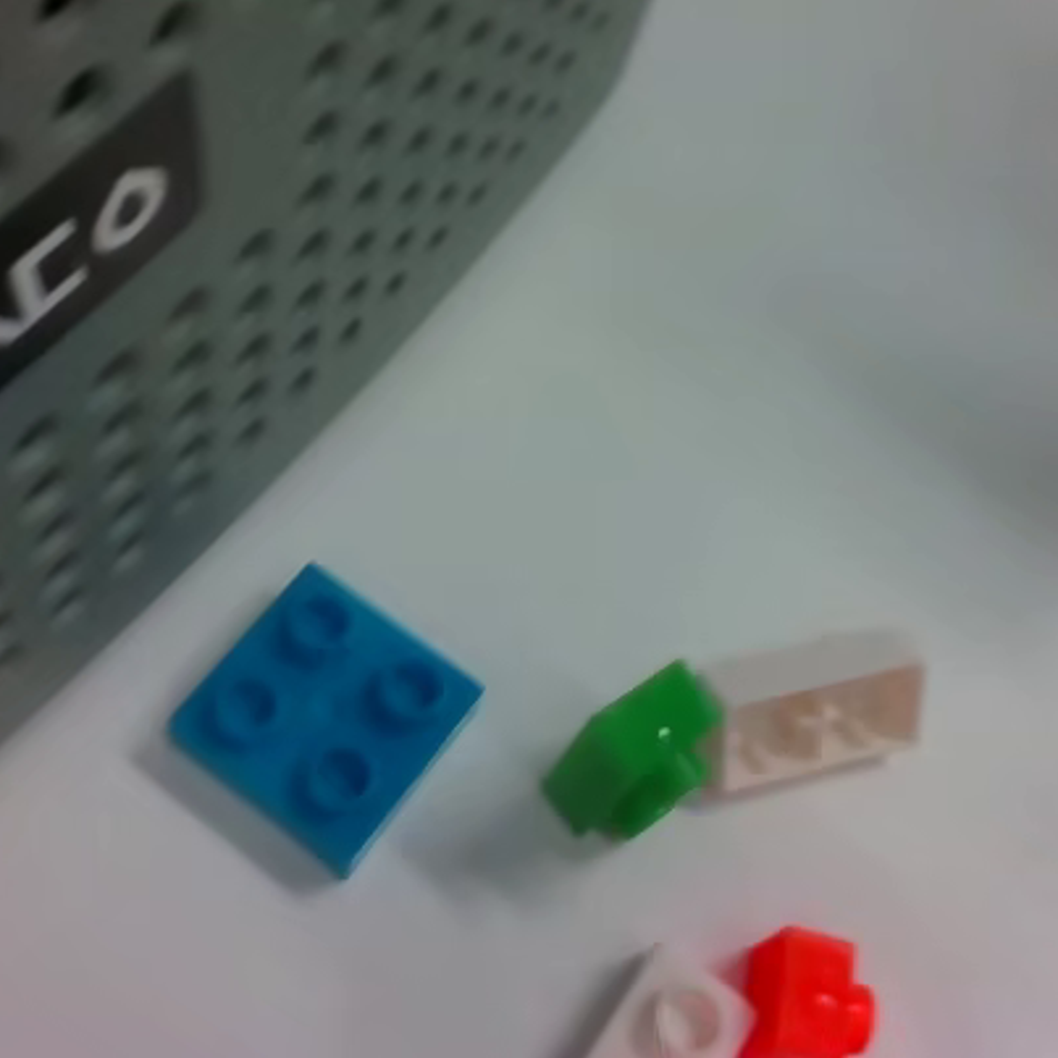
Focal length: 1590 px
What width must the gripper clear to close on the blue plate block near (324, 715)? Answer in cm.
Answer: Somewhere near 3.1 cm.
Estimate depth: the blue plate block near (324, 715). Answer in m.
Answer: Close to 0.217 m.
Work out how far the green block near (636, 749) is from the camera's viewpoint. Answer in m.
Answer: Depth: 0.199 m.
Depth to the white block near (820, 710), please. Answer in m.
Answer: 0.227 m or so.
